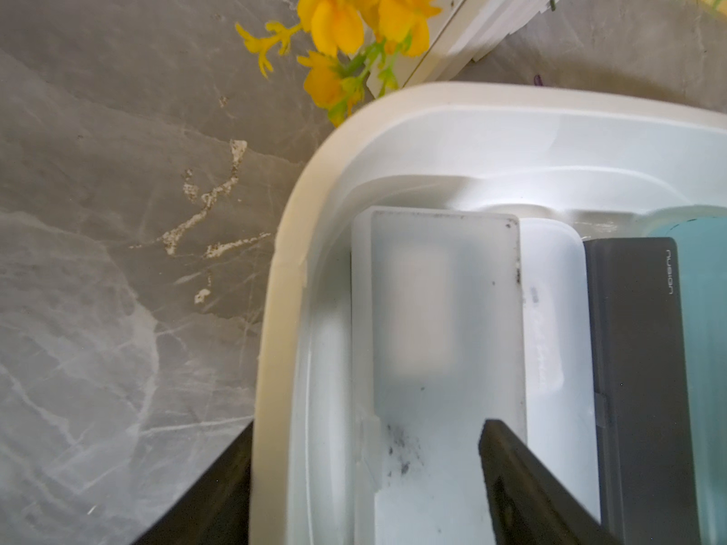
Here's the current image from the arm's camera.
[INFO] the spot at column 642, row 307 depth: 19.2 centimeters
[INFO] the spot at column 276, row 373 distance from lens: 7.7 centimeters
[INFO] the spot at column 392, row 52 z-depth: 9.1 centimeters
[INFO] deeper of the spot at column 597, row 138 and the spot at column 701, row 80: The spot at column 701, row 80
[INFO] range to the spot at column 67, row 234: 13.2 centimeters
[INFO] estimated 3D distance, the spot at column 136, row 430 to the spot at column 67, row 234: 8.4 centimeters
